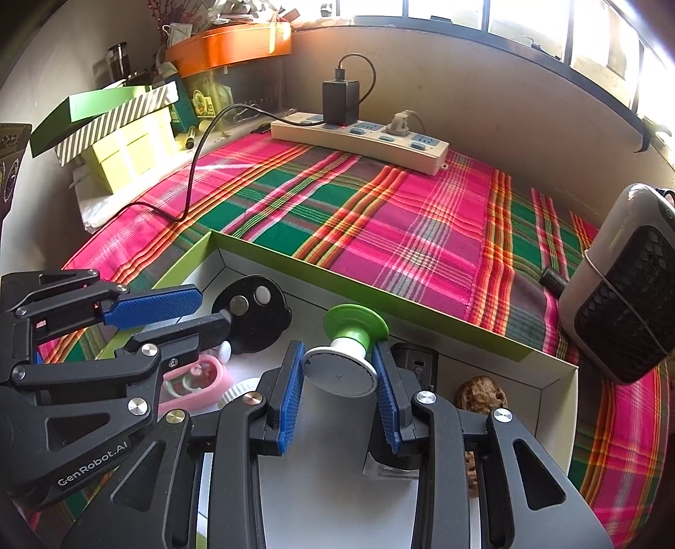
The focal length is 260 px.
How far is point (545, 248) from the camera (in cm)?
20.3
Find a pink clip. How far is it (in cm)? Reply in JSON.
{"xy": [214, 378], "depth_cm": 11.4}
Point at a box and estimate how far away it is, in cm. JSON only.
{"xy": [141, 143], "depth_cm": 28.8}
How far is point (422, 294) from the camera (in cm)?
16.5
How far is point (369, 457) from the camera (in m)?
0.097
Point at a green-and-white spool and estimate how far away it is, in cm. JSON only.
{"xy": [341, 368], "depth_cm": 10.2}
